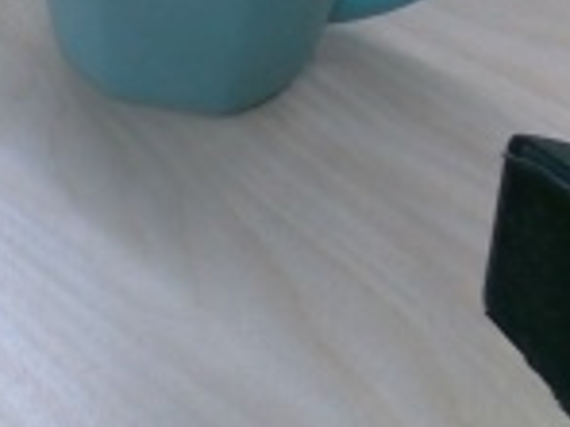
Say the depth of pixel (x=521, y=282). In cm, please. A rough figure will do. Estimated at 10cm.
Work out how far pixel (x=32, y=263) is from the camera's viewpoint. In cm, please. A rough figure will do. Around 18cm.
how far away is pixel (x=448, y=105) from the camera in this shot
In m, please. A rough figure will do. Looks like 0.22m.
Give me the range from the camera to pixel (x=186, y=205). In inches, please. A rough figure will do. Approximately 8in.
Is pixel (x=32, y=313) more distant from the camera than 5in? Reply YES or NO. YES.
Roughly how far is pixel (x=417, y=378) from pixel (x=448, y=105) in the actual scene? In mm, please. Close to 76mm.
